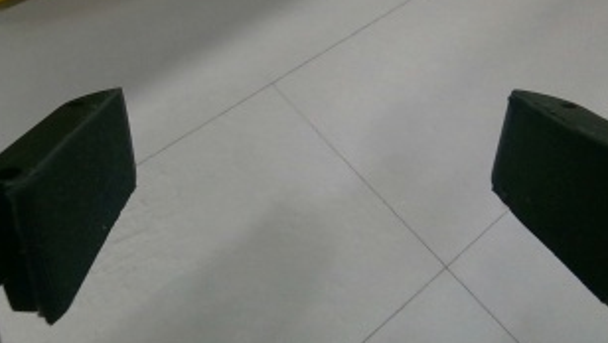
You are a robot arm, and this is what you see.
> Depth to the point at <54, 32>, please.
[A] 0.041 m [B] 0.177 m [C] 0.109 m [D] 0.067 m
B
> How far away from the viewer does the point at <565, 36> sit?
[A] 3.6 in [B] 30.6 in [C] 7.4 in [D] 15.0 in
C
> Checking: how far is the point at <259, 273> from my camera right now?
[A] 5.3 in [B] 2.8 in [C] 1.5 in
A
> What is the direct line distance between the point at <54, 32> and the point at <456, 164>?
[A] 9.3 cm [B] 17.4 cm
B
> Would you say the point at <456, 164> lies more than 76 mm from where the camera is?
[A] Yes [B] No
A
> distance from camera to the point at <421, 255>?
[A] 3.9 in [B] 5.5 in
B
